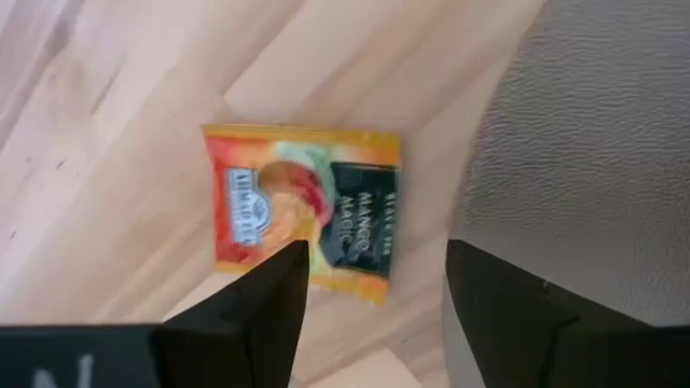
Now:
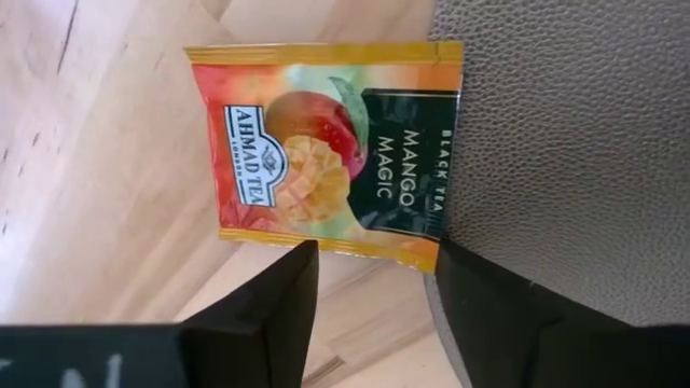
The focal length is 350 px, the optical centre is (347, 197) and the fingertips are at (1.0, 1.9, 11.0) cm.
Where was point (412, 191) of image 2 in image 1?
[367, 239]
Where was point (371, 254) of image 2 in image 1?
[335, 287]
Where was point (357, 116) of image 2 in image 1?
[326, 181]
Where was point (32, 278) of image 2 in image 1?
[30, 278]
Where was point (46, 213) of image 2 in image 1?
[54, 224]
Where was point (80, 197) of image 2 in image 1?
[87, 214]
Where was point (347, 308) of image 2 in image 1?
[309, 330]
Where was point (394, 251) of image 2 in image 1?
[353, 285]
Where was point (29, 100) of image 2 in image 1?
[63, 134]
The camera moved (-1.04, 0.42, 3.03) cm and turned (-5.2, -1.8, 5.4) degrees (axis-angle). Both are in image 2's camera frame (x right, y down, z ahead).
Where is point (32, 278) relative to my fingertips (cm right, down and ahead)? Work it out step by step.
Same point in image 1: (30, 278)
Lens distortion: small
Corrected for the turn = (30, 278) rotated by (5.2, 1.8, -5.4) degrees = (62, 271)
Shift in x = 62 - 32 = 30 px
Pixels from centre = 62 - 347 = -285 px
Depth = (focal length · move right - pixels from centre · move ahead) / shift = (350 · (-1.04) - (-285) · 3.03) / 30 = (-364 - (-863.55)) / 30 = 499.55 / 30 = 16.7 cm
Right of the camera ≈ -15.2 cm
Down from the camera ≈ 3.9 cm
From the fingertips = (right, down, depth) - fingertips = (-15.2, 3.9, 16.7) - (1.0, 1.9, 11.0) = (-16.2, 2.0, 5.7) cm
Is that point where the fingertips would close? no
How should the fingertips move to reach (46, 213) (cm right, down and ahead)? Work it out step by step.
Same point in image 1: (54, 224)
Lens distortion: small
Corrected for the turn = (54, 224) rotated by (5.2, 1.8, -5.4) degrees = (76, 218)
Shift in x = 76 - 46 = 30 px
Pixels from centre = 76 - 347 = -271 px
Depth = (focal length · move right - pixels from centre · move ahead) / shift = (350 · (-1.04) - (-271) · 3.03) / 30 = (-364 - (-821.13)) / 30 = 457.13 / 30 = 15.2 cm
Right of the camera ≈ -13.3 cm
Down from the camera ≈ 0.7 cm
From the fingertips = (right, down, depth) - fingertips = (-13.3, 0.7, 15.2) - (1.0, 1.9, 11.0) = (-14.3, -1.2, 4.2) cm
Is that point where the fingertips would close? no
